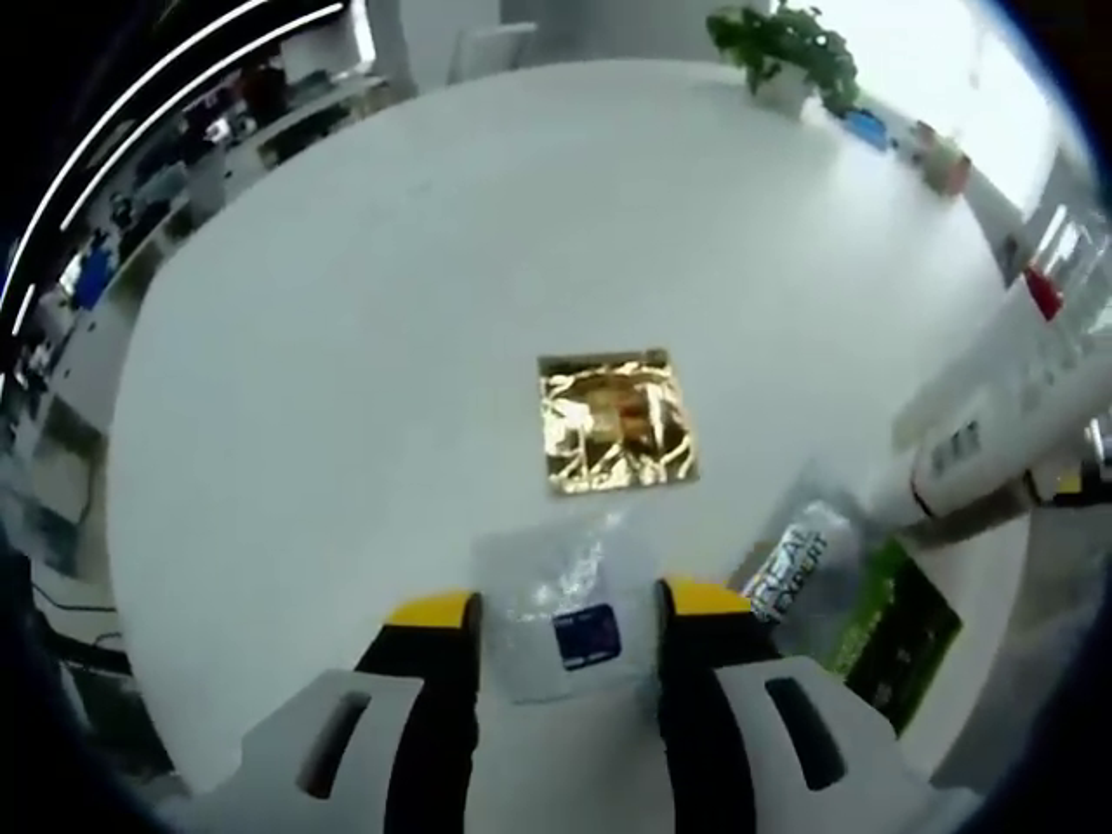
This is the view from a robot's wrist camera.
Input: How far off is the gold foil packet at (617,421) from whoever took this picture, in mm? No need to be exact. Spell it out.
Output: one hundred fifty-six millimetres
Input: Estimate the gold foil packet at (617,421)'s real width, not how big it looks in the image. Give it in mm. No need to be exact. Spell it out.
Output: sixty-two millimetres
